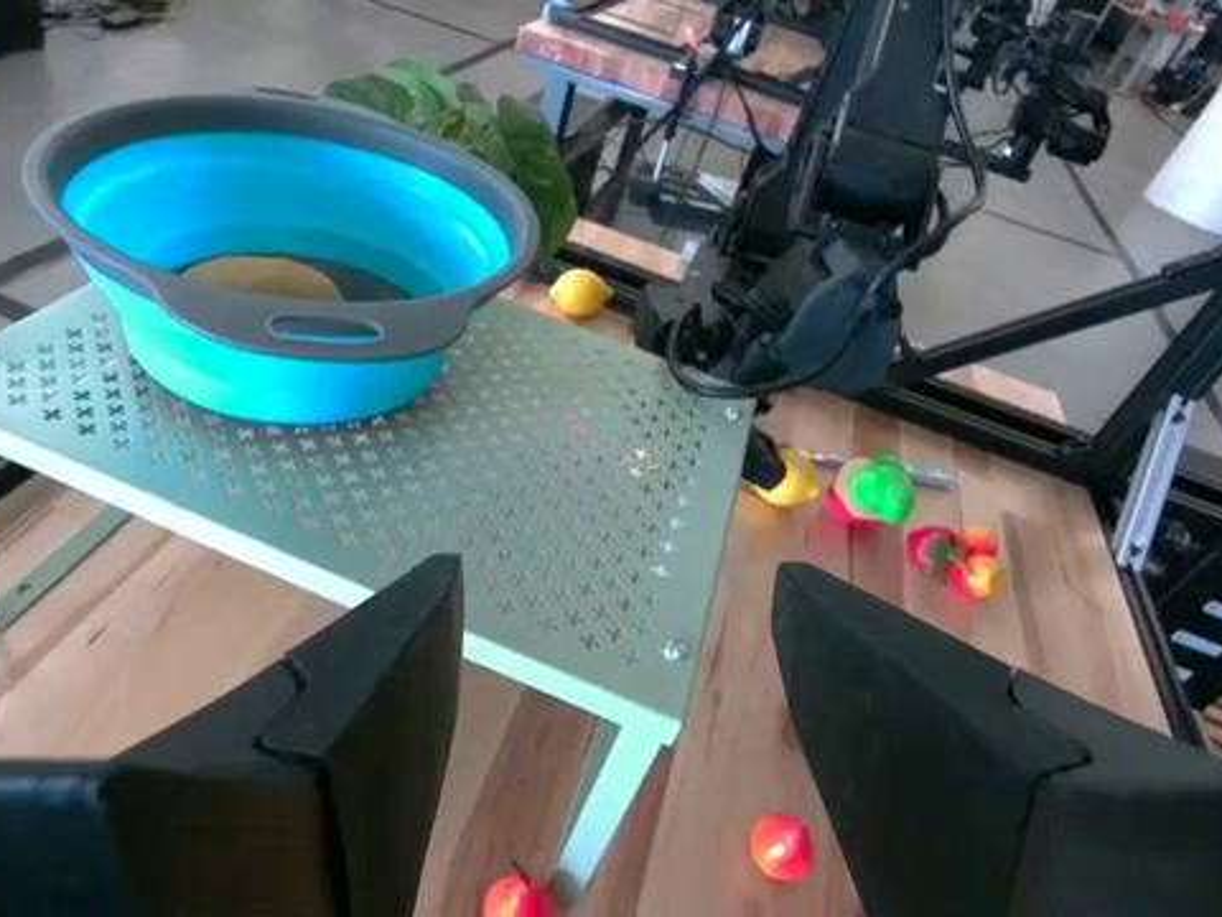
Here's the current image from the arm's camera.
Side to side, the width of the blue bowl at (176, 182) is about 17.1 centimetres.
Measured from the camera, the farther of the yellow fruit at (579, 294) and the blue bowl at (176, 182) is the yellow fruit.
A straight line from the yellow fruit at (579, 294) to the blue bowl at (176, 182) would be 42.8 centimetres long.
